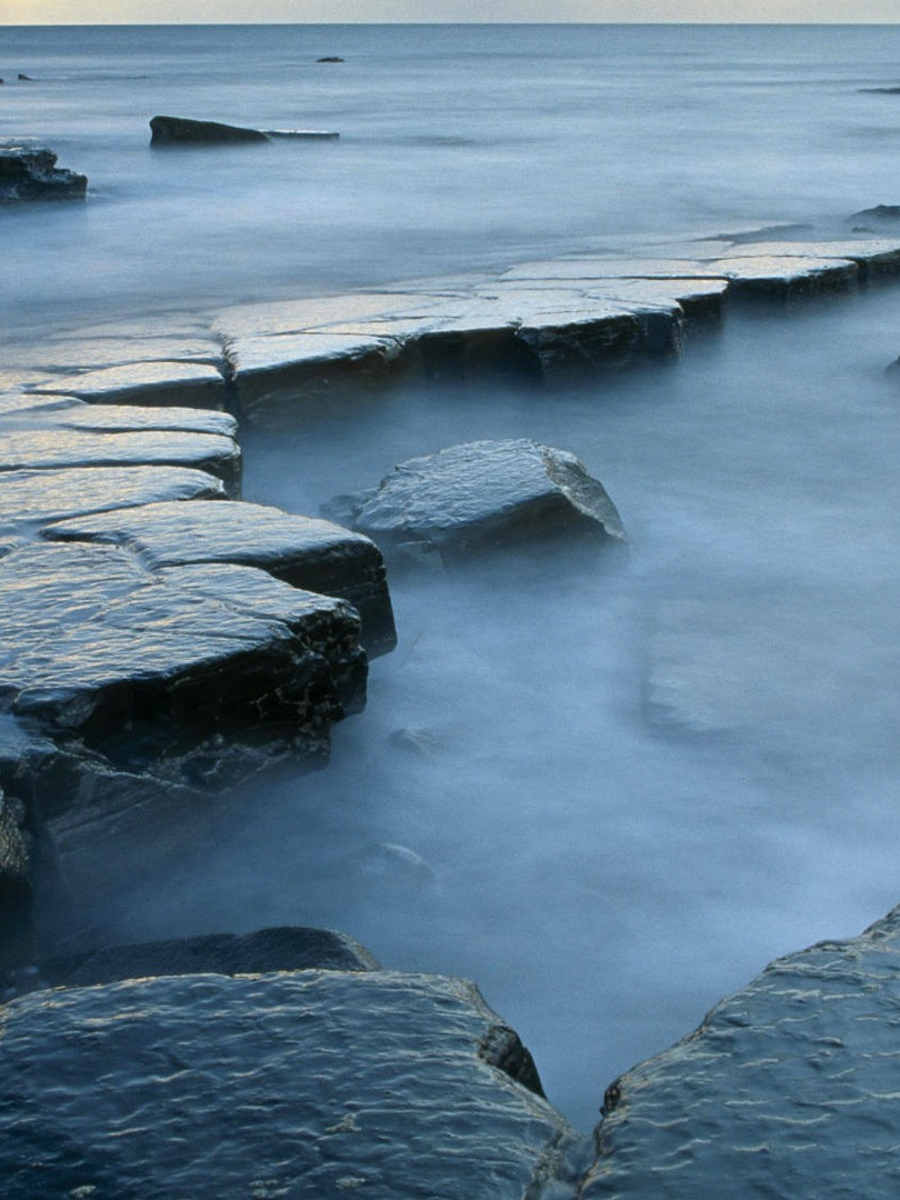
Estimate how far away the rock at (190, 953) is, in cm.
157.4
